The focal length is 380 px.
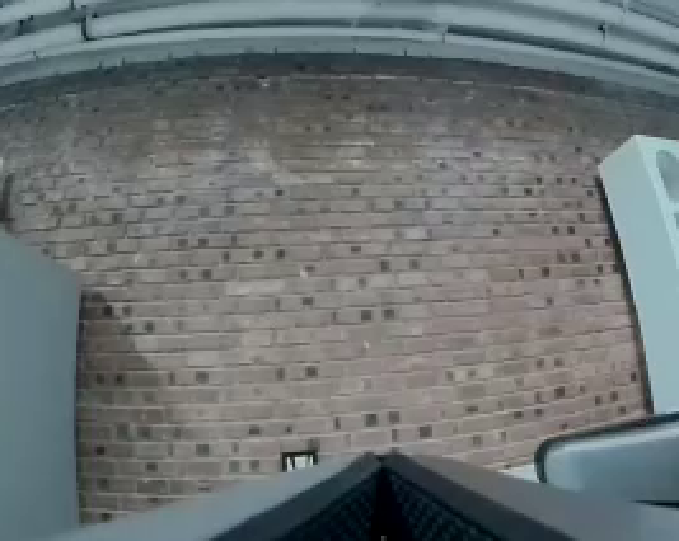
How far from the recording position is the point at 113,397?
1.20m

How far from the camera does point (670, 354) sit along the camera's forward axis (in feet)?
3.69

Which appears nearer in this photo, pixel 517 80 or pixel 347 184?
pixel 347 184

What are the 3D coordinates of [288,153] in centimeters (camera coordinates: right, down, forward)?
(-20.5, -46.5, 148.9)

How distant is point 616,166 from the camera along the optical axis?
1374mm

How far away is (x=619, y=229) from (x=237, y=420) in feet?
5.49

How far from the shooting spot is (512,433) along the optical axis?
4.020 feet

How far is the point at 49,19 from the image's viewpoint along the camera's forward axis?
1301 millimetres

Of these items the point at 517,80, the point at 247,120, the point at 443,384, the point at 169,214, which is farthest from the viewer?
the point at 517,80

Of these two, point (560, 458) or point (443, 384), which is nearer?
point (560, 458)

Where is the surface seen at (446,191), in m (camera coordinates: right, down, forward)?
(0.426, -0.319, 1.482)

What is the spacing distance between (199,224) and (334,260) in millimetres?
518

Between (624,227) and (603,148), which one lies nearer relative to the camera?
(624,227)

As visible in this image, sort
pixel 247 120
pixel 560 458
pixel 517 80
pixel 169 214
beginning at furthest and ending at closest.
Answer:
pixel 517 80 → pixel 247 120 → pixel 169 214 → pixel 560 458

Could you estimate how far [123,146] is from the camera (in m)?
1.47

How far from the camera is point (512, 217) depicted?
1470 millimetres

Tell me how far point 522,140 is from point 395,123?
0.60 m

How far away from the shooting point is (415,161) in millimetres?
1513

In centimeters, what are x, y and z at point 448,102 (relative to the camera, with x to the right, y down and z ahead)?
(48.8, -76.8, 161.7)

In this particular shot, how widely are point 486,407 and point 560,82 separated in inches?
66.82

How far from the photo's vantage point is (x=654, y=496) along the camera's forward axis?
114 millimetres

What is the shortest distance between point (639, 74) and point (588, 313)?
1.59m

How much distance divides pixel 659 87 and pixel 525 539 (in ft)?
9.39
